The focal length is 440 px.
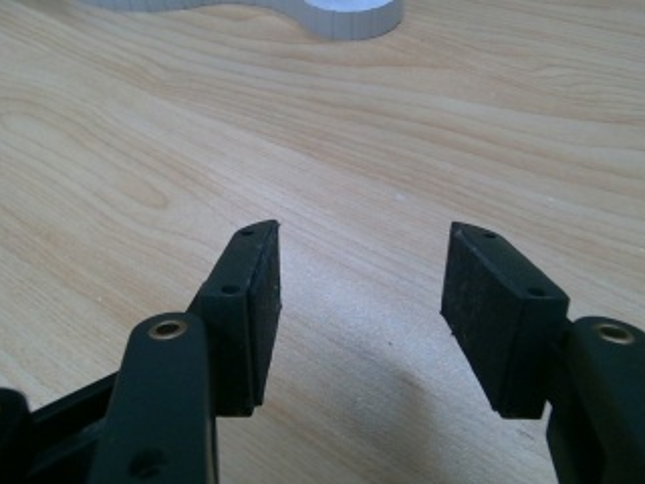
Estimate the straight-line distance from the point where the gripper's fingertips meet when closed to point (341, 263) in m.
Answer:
0.034

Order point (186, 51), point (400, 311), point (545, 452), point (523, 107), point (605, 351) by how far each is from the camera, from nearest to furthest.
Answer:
point (605, 351) < point (545, 452) < point (400, 311) < point (523, 107) < point (186, 51)

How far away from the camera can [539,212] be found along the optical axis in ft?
0.513

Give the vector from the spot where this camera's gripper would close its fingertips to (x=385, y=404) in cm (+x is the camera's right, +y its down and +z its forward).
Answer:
(0.7, 3.8, 0.7)

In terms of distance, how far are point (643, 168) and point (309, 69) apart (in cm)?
14.9

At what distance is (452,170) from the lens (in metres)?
0.170

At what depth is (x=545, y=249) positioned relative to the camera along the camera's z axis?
0.147 m

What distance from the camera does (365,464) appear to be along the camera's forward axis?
0.363 ft

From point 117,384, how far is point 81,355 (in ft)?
0.282

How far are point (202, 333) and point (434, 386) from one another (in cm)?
7.8

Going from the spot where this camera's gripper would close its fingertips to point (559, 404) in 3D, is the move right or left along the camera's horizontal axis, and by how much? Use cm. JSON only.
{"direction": "right", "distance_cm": 2.8}

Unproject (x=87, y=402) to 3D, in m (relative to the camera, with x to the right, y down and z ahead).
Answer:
(-0.035, 0.024, 0.066)

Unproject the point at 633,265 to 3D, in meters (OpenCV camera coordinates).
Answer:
(0.103, 0.008, 0.143)

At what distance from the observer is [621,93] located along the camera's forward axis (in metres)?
0.194

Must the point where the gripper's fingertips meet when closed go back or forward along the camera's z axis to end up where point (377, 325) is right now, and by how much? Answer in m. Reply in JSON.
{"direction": "forward", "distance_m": 0.021}

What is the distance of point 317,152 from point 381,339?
0.273 feet

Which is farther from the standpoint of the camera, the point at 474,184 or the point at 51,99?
the point at 51,99

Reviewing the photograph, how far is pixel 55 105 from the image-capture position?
0.201m

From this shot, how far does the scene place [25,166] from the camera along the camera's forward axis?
0.178 meters

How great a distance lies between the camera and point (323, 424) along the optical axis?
0.384 feet

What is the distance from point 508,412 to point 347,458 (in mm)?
50

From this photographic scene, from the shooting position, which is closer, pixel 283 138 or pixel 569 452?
pixel 569 452

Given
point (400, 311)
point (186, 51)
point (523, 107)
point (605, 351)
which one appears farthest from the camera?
point (186, 51)

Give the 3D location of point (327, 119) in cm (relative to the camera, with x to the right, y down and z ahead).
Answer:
(0.2, -5.3, 18.9)

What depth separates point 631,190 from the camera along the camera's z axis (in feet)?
0.529

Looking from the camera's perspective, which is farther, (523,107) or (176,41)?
(176,41)

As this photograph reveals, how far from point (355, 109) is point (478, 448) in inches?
5.50
